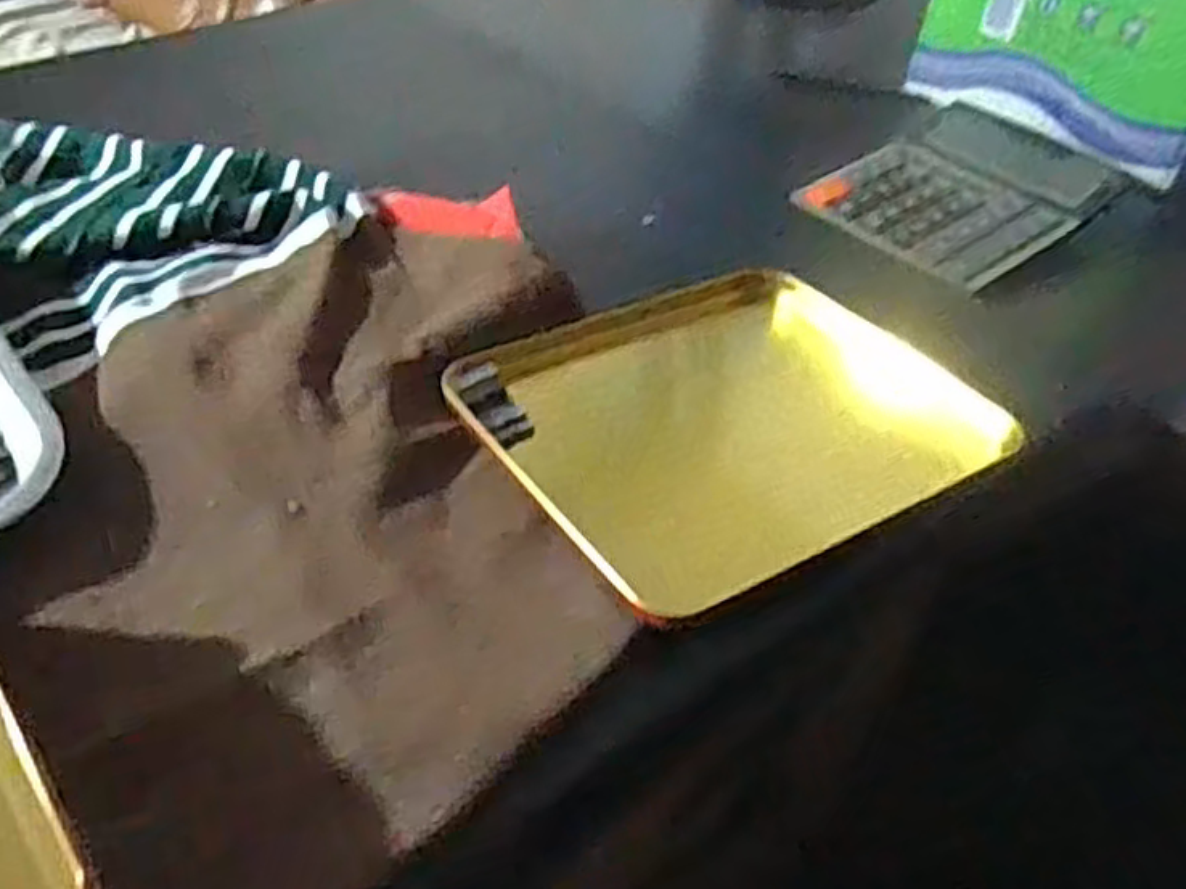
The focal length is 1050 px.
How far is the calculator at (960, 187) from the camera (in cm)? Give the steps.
Edge pixels: (792, 202), (1126, 181)
True size ≈ 24.8 cm
Size in the image = √((1126 - 792)² + (202 - 181)²) = 335 px
Distance from the camera = focal length · true size / size in the image = 1050 · 24.8 / 335 = 77.7 cm
